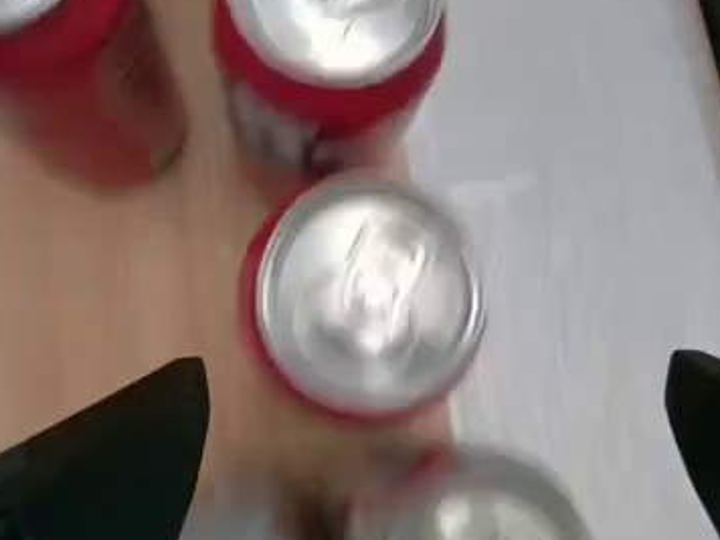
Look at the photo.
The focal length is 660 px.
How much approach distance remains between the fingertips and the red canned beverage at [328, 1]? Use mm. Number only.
77
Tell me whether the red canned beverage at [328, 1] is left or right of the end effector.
left
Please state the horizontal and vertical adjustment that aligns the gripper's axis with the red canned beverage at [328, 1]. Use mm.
left: 21 / up: 65
